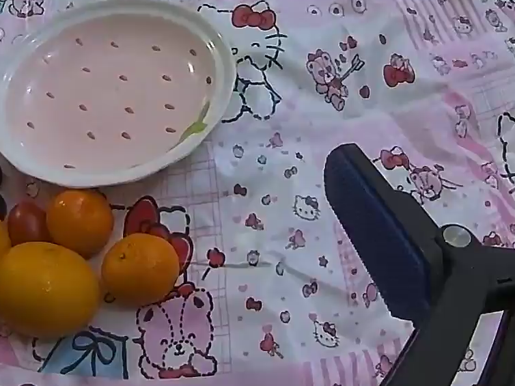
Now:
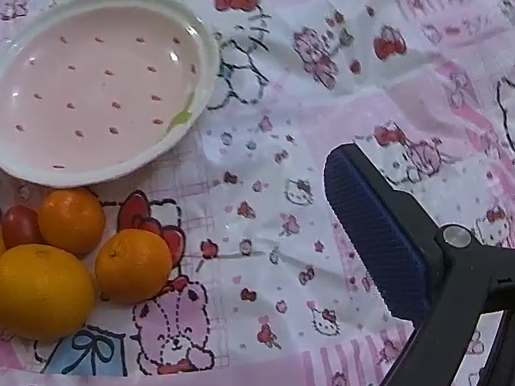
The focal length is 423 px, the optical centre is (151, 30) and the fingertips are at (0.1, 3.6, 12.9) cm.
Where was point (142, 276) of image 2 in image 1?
[149, 279]
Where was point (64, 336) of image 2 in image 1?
[64, 336]
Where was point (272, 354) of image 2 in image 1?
[273, 362]
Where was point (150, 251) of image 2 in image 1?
[159, 255]
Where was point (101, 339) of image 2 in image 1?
[102, 341]
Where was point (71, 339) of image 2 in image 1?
[71, 339]
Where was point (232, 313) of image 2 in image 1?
[236, 321]
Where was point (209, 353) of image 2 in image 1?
[212, 359]
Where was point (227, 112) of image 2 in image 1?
[240, 126]
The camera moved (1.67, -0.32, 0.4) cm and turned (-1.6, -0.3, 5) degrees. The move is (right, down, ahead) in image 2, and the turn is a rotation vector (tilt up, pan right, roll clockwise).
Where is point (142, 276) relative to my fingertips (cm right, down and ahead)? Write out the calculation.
Same point in image 1: (149, 279)
Lens distortion: too large to triangulate
Depth ≈ 19.8 cm
Right of the camera ≈ -0.4 cm
Down from the camera ≈ 13.1 cm
From the fingertips = (right, down, depth) - fingertips = (-0.4, 13.1, 19.8) - (0.1, 3.6, 12.9) = (-0.5, 9.5, 6.9) cm
Between the fingers? no
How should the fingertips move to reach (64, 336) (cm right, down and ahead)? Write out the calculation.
Same point in image 1: (64, 336)
Lens distortion: too large to triangulate
Depth ≈ 18.6 cm
Right of the camera ≈ -4.8 cm
Down from the camera ≈ 17.1 cm
From the fingertips = (right, down, depth) - fingertips = (-4.8, 17.1, 18.6) - (0.1, 3.6, 12.9) = (-4.9, 13.5, 5.7) cm
Between the fingers? no
